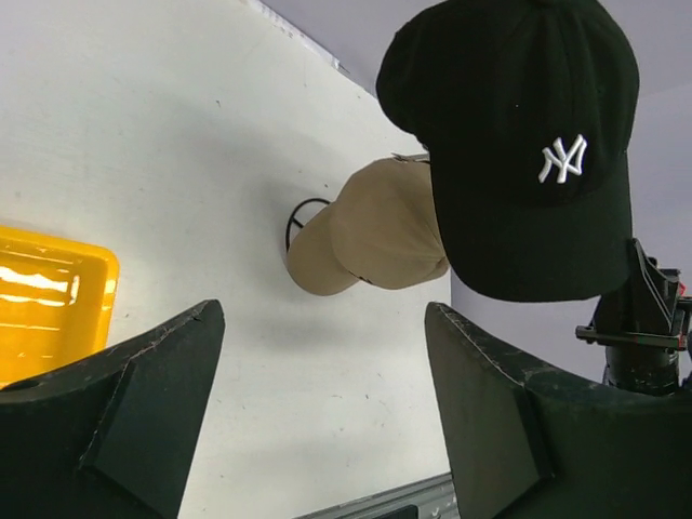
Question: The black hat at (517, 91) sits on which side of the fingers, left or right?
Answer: For the black hat at (517, 91), it's right.

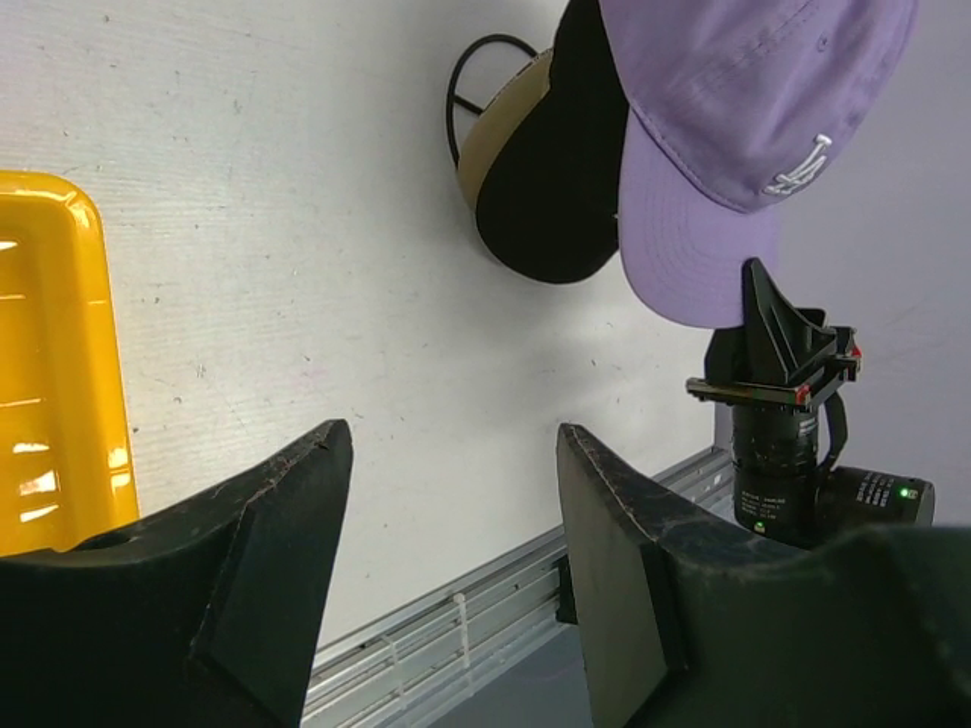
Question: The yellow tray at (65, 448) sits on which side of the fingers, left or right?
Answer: For the yellow tray at (65, 448), it's left.

